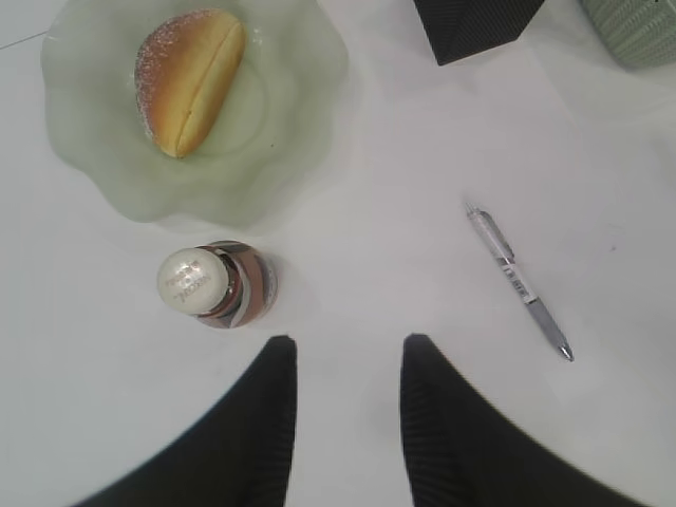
Question: Would the gripper still be short of the bottle near <222, 282> after advancing 200 mm in the direction it points? Reply YES or NO.
Answer: NO.

Question: Before grasping the bottle near <222, 282>, should you move the gripper right? Reply YES or NO.
Answer: NO.

